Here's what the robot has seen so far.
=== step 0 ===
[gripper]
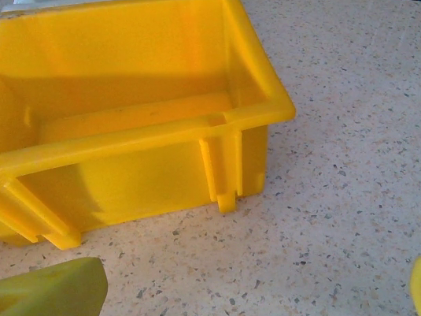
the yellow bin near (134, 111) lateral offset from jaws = 3.6 inches left.
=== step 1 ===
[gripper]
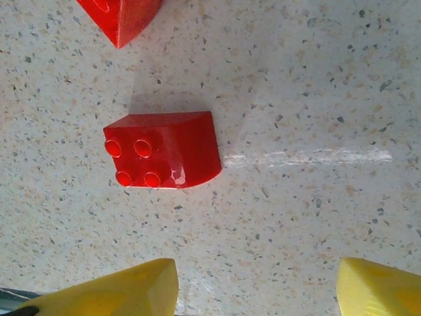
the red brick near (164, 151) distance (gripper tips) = 2.8 inches.
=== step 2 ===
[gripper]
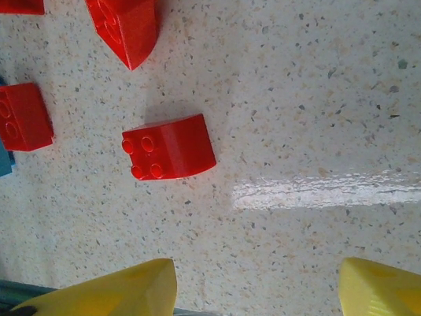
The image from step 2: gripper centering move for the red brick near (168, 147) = 1.9 inches left / 0.1 inches up.
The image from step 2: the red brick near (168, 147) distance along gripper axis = 3.4 inches.
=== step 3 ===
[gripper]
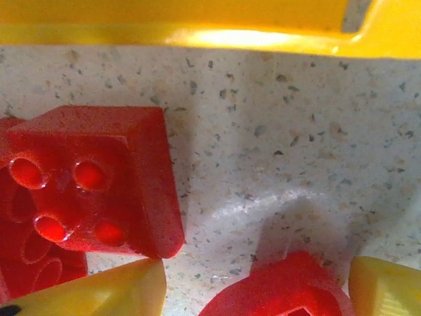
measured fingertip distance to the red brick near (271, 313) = 0.5 inches.
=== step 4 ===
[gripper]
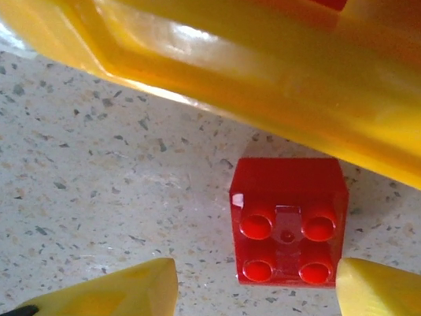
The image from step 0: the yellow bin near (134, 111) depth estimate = 9.3 inches.
